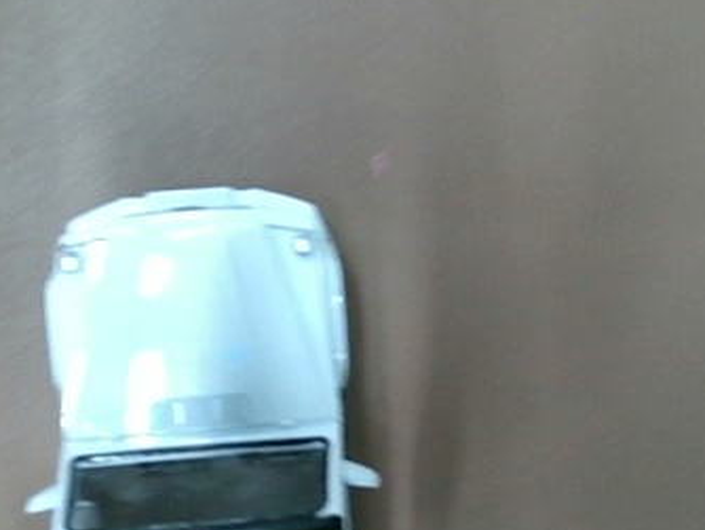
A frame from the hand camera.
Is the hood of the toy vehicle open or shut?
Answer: The hood is shut.
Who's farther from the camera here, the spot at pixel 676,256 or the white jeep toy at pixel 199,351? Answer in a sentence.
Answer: Depth comparison of the spot at pixel 676,256 and the white jeep toy at pixel 199,351: the farther is the spot at pixel 676,256.
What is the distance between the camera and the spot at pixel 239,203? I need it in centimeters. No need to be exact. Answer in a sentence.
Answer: The picture puts the spot at pixel 239,203 at a depth of 16 centimetres.
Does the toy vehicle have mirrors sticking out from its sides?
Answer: Yes, one on each side.
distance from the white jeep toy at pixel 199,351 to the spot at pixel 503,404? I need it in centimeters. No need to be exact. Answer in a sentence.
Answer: The actual distance between the white jeep toy at pixel 199,351 and the spot at pixel 503,404 is close to 7 centimetres.
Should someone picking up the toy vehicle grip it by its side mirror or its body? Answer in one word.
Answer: Body
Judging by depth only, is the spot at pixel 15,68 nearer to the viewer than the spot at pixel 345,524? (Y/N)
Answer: N
